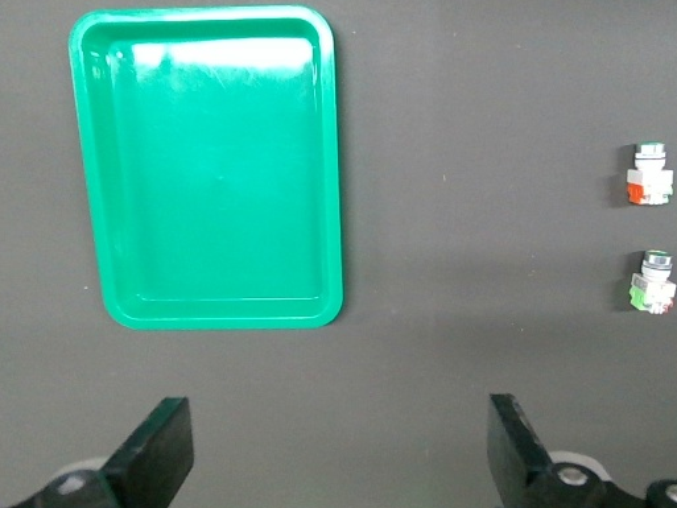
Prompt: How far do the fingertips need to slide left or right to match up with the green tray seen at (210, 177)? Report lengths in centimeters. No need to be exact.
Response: About 17 centimeters to the left.

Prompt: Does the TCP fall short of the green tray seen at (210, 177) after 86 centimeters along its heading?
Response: no

